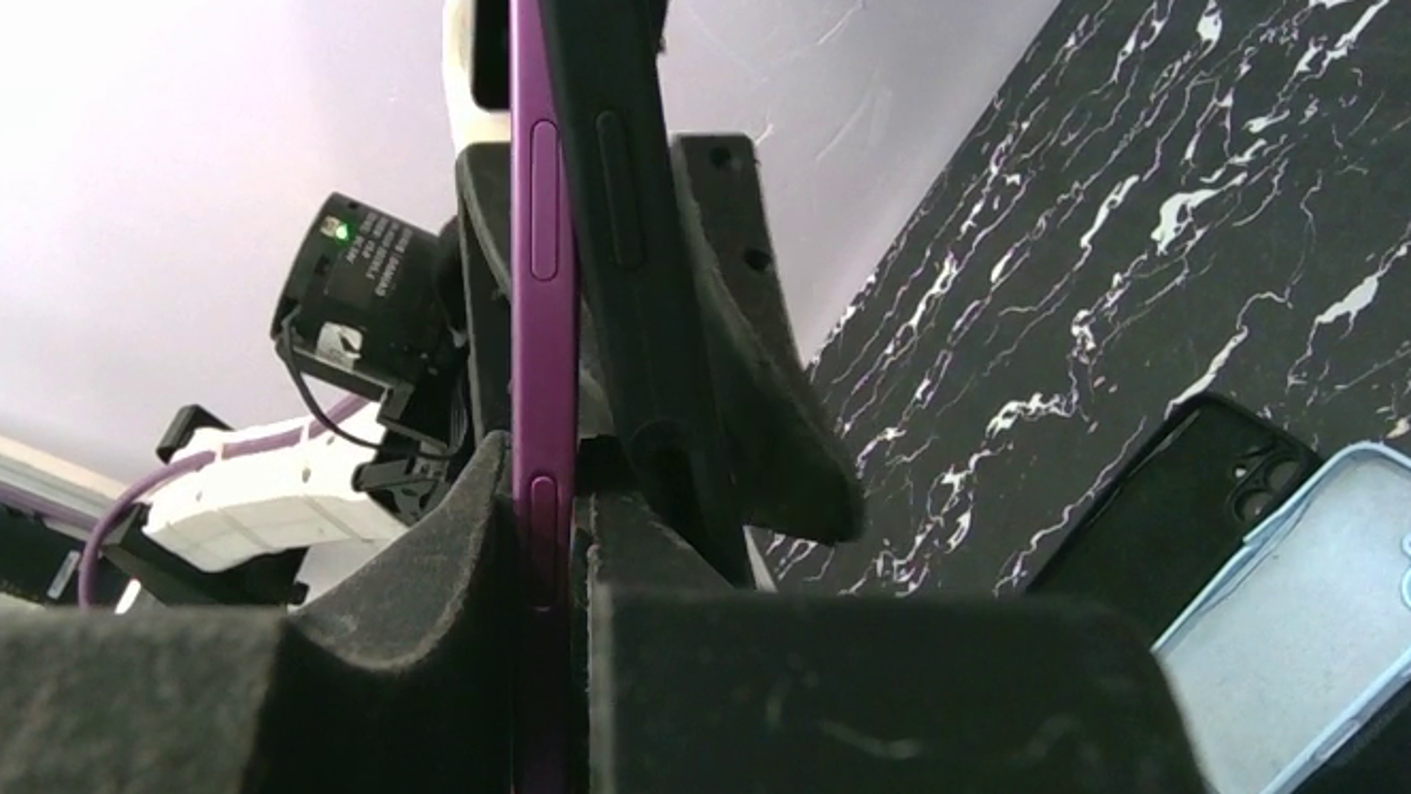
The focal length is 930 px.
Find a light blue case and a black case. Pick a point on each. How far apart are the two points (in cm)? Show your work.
Light blue case: pixel (1312, 631), depth ≈ 35.8 cm
Black case: pixel (1218, 467), depth ≈ 42.6 cm
Offset in the image plane ≈ 5.6 cm
Depth offset = 42.6 - 35.8 = 6.8 cm
Straight-line distance = √(offset in the image plane² + depth offset²) = √(5.6² + 6.8²) = 8.8 cm
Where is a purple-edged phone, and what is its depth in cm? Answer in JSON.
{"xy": [545, 292], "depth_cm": 10.6}
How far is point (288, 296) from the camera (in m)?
0.300
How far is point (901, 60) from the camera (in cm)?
76.1
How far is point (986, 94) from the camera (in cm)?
75.9
